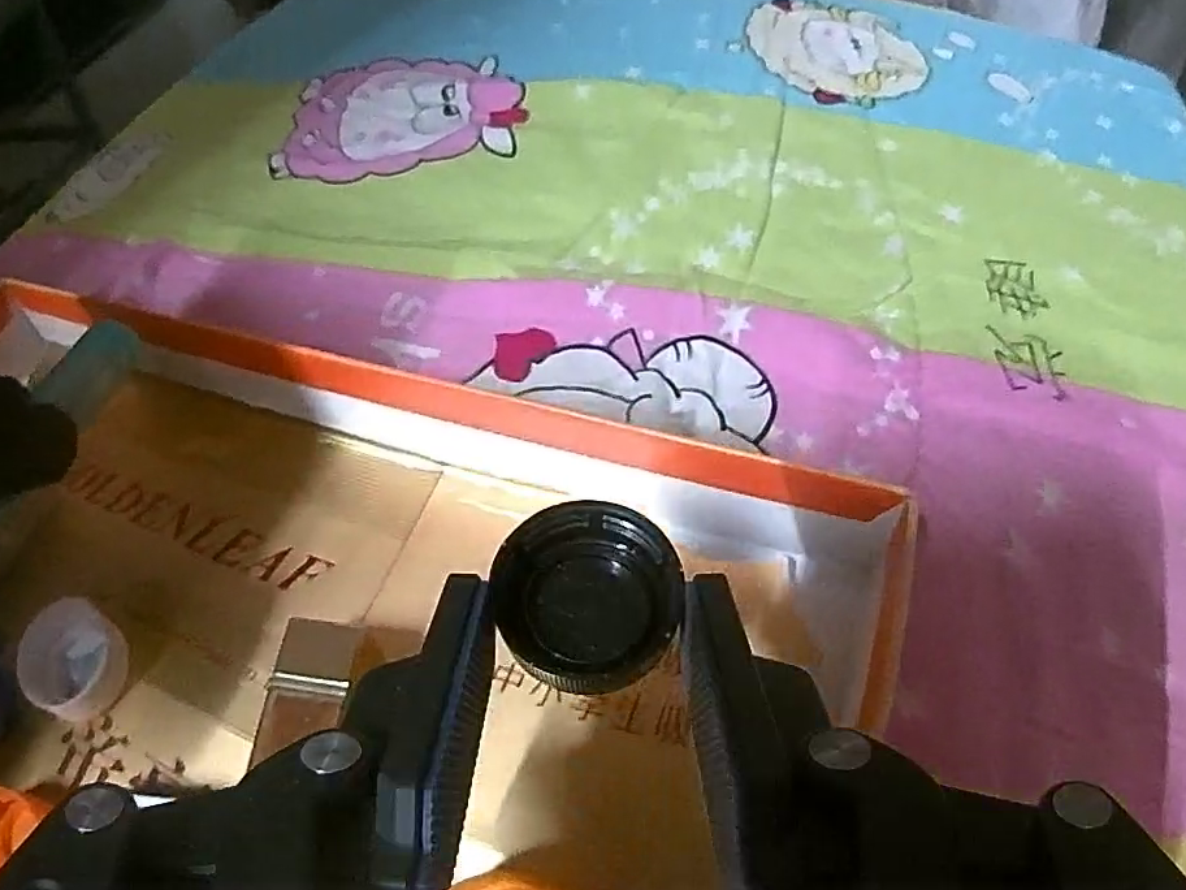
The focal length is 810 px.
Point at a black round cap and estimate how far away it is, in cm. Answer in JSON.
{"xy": [589, 603], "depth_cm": 12.0}
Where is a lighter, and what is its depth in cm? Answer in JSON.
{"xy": [98, 355], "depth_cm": 17.4}
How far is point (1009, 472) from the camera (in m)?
0.191
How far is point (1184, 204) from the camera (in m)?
0.259
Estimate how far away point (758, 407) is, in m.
0.210
